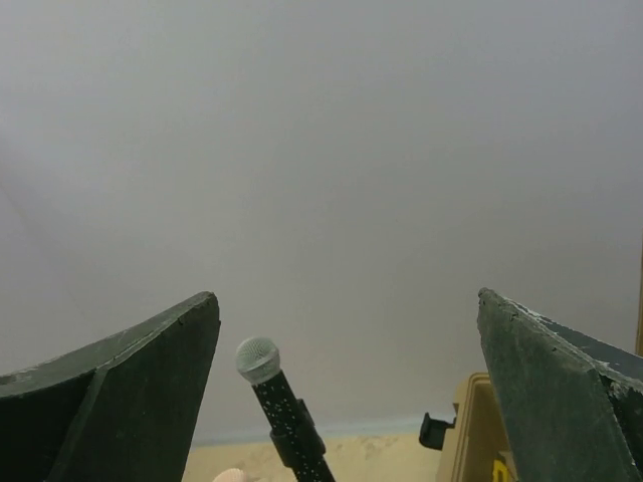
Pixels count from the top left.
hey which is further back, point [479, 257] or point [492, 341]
point [479, 257]

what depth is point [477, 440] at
63.2 cm

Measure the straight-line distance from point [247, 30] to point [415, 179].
33.1 cm

